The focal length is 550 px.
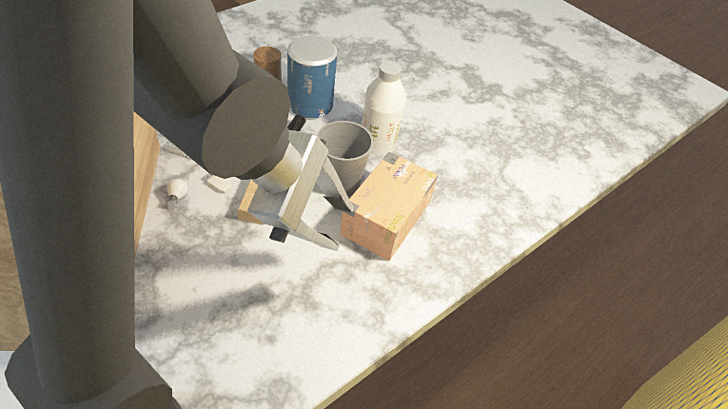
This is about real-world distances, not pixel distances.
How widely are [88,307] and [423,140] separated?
0.626m

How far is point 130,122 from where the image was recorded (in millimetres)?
263

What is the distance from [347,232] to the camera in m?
0.712

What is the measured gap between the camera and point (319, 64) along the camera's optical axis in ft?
2.572

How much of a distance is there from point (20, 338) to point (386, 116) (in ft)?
1.689

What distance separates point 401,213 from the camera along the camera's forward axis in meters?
0.682

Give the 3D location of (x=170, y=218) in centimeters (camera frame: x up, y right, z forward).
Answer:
(-1.8, -25.4, 71.2)

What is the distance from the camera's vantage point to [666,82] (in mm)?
1032

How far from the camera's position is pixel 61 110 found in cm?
22.5

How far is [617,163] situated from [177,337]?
0.693m

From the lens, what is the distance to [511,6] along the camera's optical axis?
115.9cm

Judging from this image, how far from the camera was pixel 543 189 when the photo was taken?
32.22 inches

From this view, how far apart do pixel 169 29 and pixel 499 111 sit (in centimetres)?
73.8

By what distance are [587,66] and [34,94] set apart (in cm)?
101.5

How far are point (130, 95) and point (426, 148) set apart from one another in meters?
0.631

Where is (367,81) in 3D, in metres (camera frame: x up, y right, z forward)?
(0.214, 0.006, 0.944)

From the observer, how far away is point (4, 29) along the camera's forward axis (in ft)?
0.658

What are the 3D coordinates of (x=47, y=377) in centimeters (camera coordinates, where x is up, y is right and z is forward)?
(-11.3, -20.7, 35.3)
